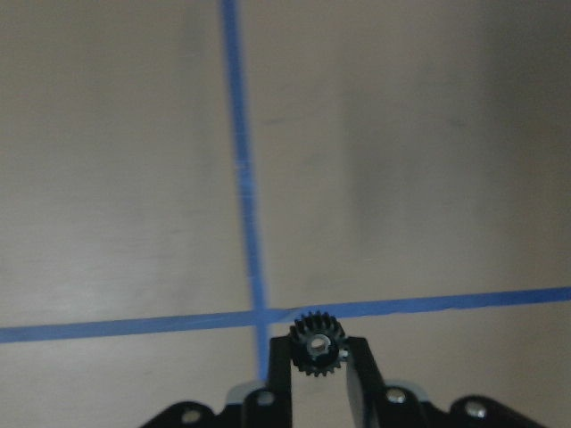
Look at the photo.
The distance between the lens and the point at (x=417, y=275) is 10.6 inches.
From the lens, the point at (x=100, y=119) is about 9.4 inches away.
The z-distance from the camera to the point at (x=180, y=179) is 9.8 inches.
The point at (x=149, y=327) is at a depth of 10.3 inches.
